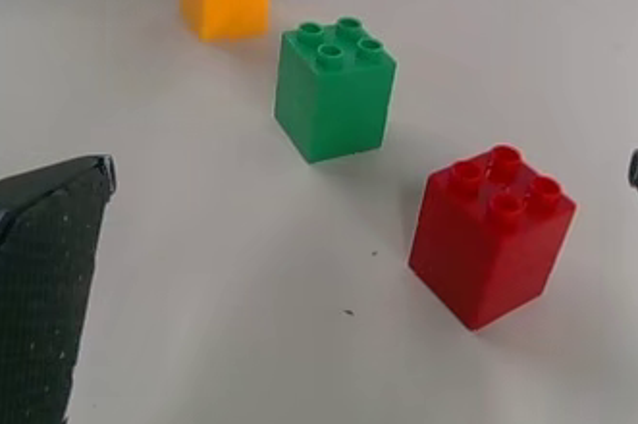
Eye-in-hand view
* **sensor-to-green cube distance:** 26.8 cm
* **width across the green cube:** 4.5 cm
